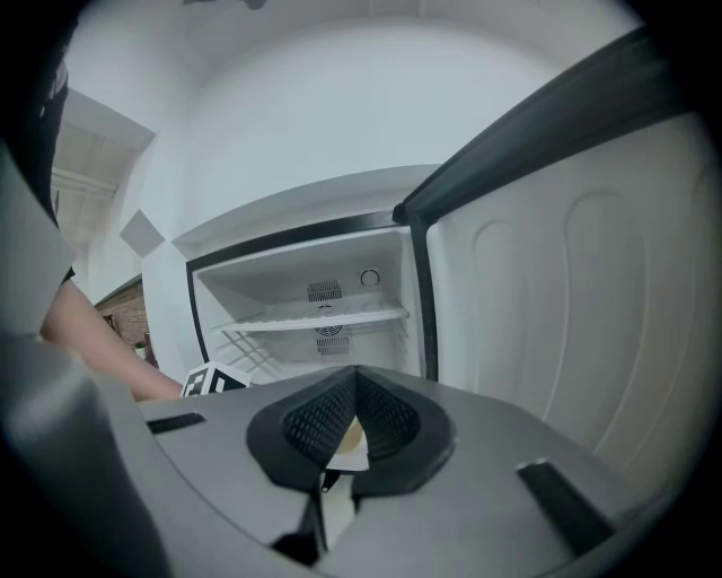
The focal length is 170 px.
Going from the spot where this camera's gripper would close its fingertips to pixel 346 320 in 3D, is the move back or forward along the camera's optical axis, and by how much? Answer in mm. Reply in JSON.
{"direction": "forward", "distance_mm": 148}

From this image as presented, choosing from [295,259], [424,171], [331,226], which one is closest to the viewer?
[331,226]

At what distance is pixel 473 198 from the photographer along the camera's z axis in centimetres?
9.0

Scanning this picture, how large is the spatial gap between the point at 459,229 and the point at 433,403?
11.0 cm

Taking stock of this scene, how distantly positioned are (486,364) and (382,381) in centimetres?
7.9

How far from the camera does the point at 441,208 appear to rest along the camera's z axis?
0.384ft

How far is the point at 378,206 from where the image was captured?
61.4 cm

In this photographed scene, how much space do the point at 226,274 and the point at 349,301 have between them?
28.1 centimetres

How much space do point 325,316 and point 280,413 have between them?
0.803 feet

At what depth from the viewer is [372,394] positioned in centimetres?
8.6

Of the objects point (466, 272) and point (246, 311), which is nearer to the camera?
point (466, 272)

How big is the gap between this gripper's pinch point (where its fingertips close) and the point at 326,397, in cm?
3.2

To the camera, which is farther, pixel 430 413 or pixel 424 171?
pixel 424 171

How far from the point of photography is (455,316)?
0.12m

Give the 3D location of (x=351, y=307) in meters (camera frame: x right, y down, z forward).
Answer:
(-0.022, 0.050, 0.383)

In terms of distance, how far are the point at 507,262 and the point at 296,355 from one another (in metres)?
0.51

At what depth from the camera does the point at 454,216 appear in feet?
0.36

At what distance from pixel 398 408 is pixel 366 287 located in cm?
35.7

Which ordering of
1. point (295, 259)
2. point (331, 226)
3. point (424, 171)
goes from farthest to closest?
point (424, 171)
point (295, 259)
point (331, 226)

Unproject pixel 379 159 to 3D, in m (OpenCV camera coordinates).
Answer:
(0.054, -0.373, 0.436)

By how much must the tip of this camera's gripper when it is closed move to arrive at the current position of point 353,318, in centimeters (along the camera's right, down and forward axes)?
(-0.5, -0.3, 14.9)

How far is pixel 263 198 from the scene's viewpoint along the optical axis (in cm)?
49.0

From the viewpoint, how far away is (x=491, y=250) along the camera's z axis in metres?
0.09

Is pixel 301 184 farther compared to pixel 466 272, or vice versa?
pixel 301 184

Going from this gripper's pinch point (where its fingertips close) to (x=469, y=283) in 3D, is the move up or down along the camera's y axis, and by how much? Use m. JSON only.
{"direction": "up", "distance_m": 0.054}

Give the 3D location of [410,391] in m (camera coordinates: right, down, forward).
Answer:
(0.024, 0.052, 0.075)

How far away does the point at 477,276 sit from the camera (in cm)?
10.1
